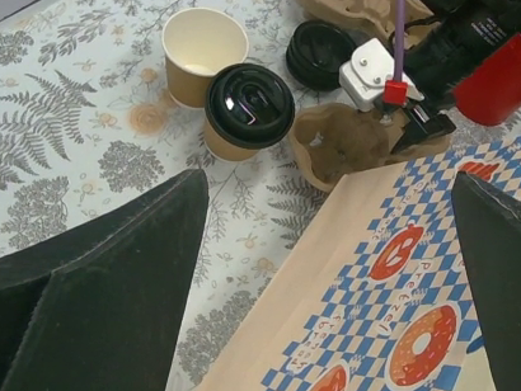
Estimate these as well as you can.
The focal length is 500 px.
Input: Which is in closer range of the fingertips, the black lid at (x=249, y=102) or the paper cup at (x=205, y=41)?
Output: The black lid
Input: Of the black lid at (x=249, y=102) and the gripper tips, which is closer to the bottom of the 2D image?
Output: The gripper tips
